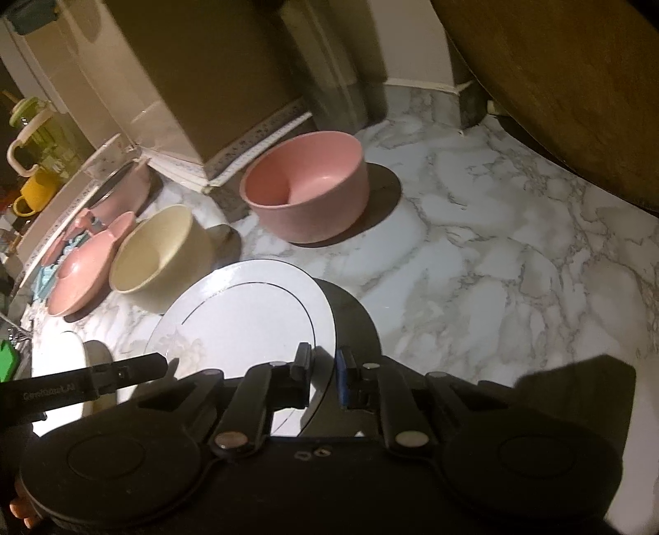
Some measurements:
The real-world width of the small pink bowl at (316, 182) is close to 0.10 m.
